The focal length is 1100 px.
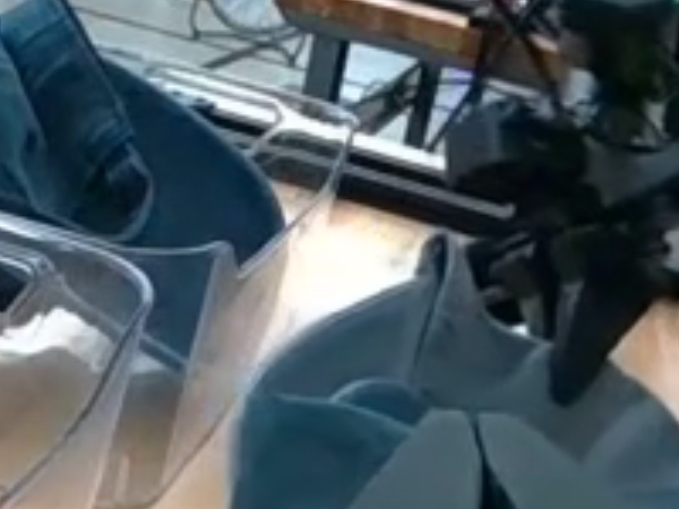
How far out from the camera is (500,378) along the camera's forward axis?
495mm

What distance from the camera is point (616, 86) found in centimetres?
52.6

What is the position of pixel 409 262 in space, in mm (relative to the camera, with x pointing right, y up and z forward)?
(47, -6, 729)

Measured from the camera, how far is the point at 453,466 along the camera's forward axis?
0.294ft

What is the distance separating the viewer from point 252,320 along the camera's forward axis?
1.704 ft

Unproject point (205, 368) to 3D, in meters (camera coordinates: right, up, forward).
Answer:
(-0.055, -0.047, 0.456)

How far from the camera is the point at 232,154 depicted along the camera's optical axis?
557 mm

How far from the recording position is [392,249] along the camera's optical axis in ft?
2.441

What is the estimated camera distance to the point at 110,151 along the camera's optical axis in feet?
1.710

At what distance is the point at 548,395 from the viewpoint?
0.491m

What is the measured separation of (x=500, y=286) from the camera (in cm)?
55.6
